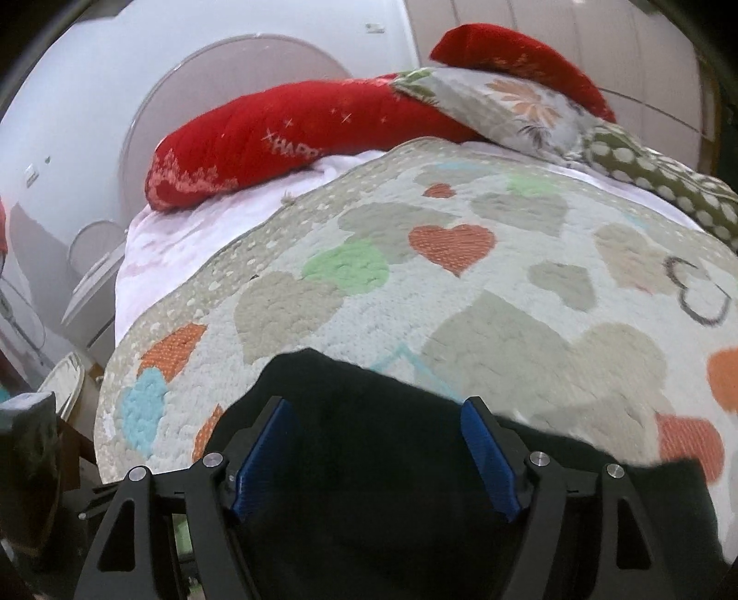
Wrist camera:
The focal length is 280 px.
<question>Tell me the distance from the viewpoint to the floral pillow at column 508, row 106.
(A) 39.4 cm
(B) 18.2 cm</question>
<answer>(A) 39.4 cm</answer>
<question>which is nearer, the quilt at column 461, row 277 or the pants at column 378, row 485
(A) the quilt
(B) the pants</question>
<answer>(B) the pants</answer>
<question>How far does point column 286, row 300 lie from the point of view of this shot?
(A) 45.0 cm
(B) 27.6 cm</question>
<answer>(B) 27.6 cm</answer>
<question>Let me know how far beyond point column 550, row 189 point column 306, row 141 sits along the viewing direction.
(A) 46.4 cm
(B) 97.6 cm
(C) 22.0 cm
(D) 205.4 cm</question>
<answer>(C) 22.0 cm</answer>
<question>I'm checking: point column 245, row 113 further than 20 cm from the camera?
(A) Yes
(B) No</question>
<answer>(A) Yes</answer>
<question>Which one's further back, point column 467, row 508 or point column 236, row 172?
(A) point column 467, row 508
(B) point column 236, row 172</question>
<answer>(B) point column 236, row 172</answer>
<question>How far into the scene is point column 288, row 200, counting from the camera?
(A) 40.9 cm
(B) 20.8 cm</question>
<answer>(A) 40.9 cm</answer>
